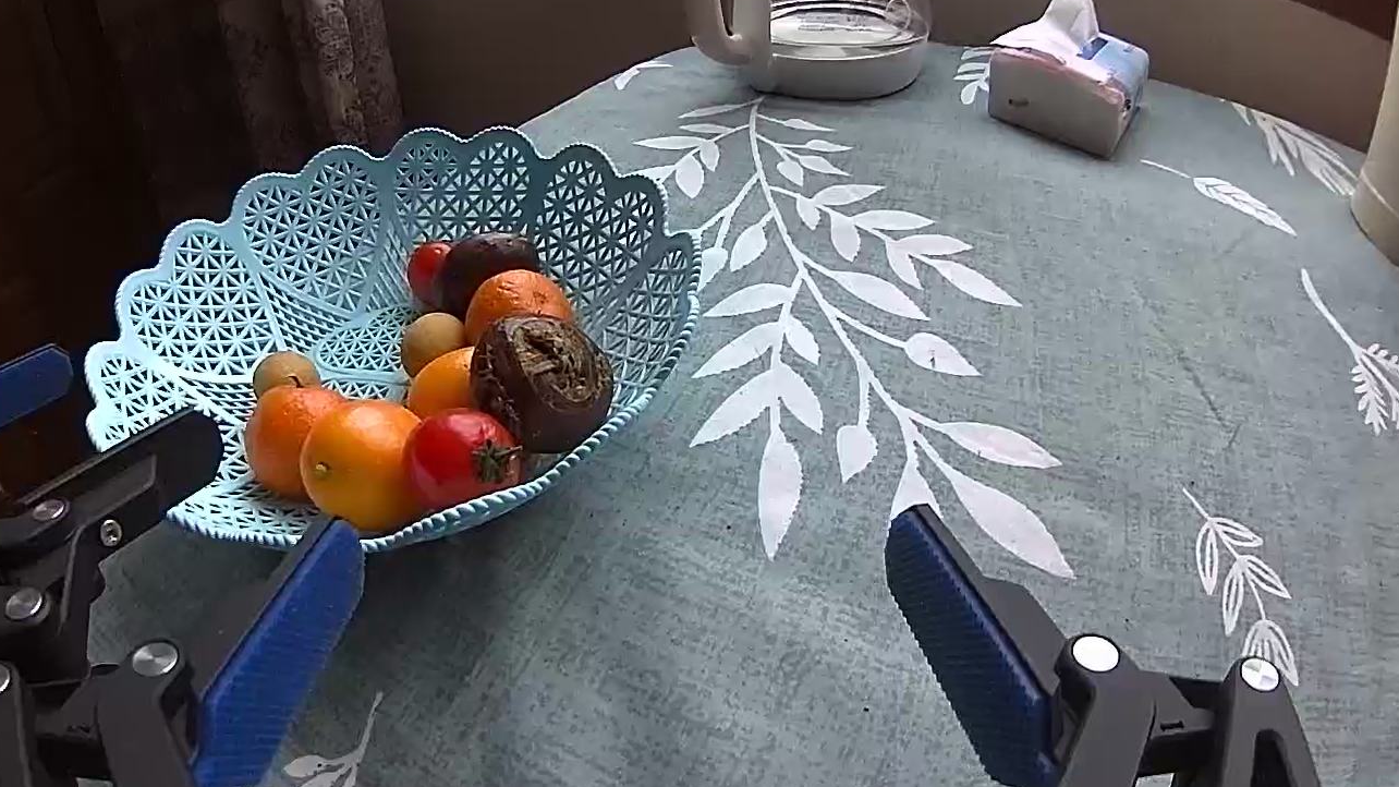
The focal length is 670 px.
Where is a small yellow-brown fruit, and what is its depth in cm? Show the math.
Position in the image: (433, 331)
Endpoints: (401, 356), (459, 320)
Size in the image = √((459 − 401)² + (356 − 320)²) = 68 px
True size ≈ 2.5 cm
Distance from the camera = focal length × true size ÷ size in the image = 670 × 2.5 ÷ 68 = 24.6 cm
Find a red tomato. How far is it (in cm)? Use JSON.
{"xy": [463, 455], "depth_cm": 15.3}
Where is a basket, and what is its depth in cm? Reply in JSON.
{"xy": [305, 263], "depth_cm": 27.6}
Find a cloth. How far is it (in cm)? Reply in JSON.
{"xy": [639, 735], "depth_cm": 13.8}
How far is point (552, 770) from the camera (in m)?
0.132
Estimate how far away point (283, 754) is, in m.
0.137
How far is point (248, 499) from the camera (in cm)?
18.3
